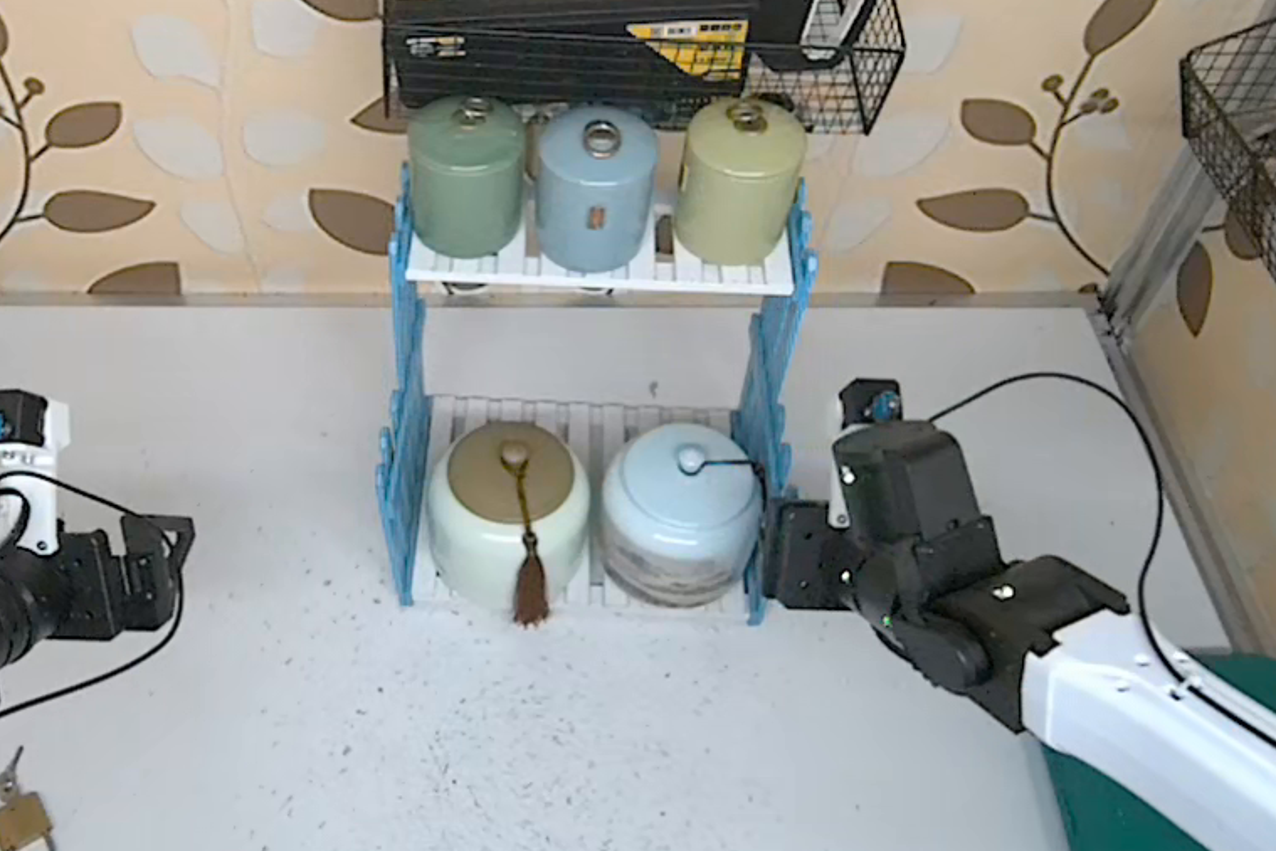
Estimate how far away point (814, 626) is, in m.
1.00
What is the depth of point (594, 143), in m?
0.81
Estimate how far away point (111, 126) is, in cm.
110.9
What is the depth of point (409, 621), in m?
1.01
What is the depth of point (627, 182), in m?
0.81
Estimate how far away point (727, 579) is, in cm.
94.1
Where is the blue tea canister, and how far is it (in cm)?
(595, 179), 81.0 cm
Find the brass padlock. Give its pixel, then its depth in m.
(22, 824), 0.893 m
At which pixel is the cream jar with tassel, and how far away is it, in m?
(508, 500), 0.928 m
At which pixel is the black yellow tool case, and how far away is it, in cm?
(718, 39), 83.5 cm
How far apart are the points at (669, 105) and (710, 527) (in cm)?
31.0
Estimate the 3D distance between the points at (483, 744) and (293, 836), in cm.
15.5
